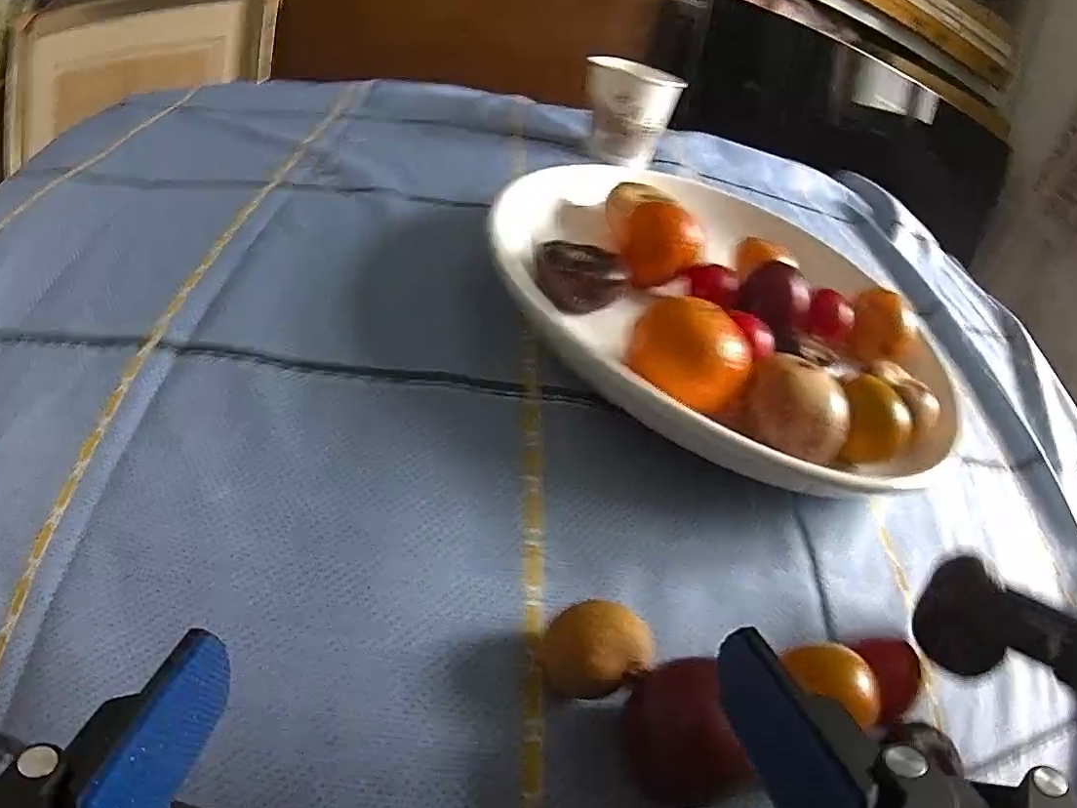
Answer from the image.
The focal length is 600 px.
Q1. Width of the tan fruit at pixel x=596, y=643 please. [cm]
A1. I'd estimate 2.9 cm.

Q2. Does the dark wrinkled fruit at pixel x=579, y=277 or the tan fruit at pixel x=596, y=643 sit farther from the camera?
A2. It would be the dark wrinkled fruit.

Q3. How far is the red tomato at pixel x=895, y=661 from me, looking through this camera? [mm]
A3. Approximately 144 mm.

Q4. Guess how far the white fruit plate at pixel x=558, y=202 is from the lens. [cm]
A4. I'd say 30.5 cm.

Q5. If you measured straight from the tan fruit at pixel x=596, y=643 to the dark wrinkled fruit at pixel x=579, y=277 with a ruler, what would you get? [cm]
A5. 16.2 cm or so.

